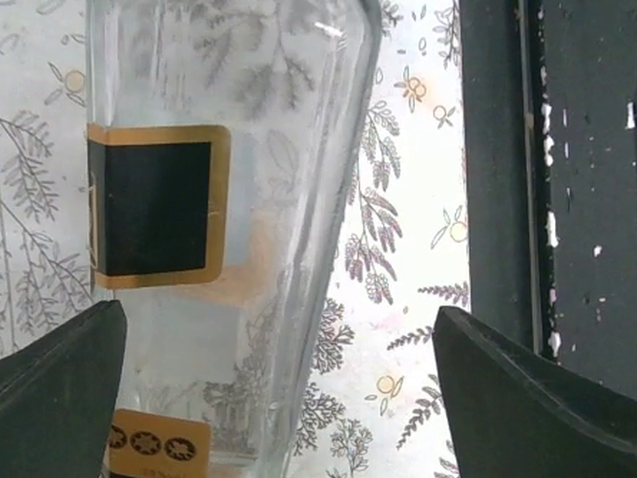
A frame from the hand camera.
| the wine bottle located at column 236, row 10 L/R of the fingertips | Left. |
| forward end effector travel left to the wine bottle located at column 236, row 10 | 0.054 m. |
